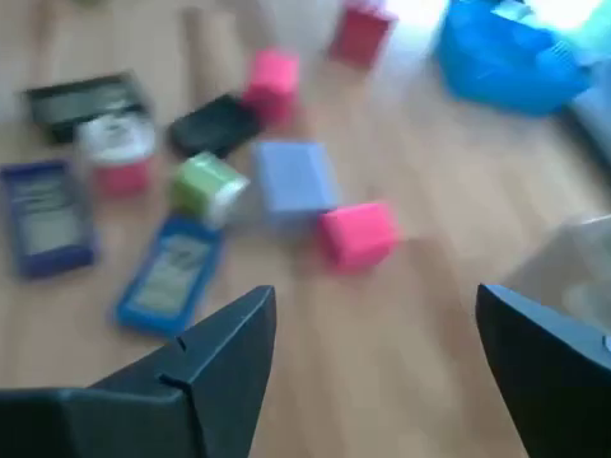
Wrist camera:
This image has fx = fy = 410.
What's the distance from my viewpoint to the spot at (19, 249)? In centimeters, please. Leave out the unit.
21.3
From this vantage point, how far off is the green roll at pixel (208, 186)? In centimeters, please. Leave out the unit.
24.2
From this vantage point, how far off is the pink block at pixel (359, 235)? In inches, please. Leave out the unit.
9.9
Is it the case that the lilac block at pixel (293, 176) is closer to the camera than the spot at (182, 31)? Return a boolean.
True
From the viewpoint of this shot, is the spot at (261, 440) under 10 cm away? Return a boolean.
False
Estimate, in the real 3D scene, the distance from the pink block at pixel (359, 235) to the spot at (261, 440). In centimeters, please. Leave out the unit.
12.3
